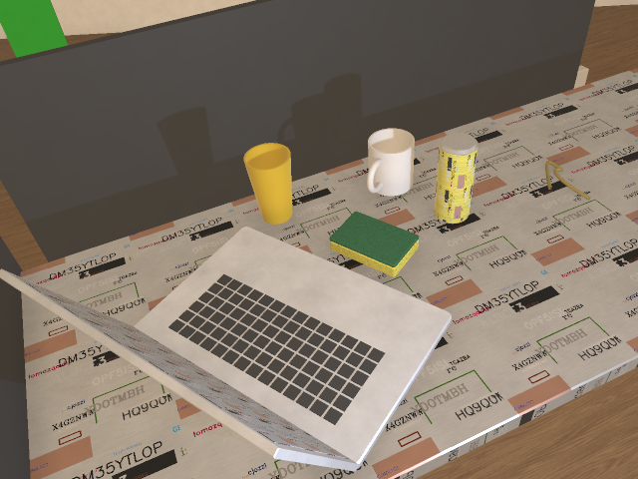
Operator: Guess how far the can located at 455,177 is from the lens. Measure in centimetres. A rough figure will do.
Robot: Close to 79 cm.
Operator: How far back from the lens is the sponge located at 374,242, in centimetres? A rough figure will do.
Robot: I'd say 80 cm.
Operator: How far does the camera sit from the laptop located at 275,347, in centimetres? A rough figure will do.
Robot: Estimated at 70 cm.
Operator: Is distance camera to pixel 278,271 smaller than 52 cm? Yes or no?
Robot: No
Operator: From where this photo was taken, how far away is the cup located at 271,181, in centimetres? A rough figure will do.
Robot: Maybe 82 cm.
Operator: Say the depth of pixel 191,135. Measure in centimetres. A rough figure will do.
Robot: About 112 cm.
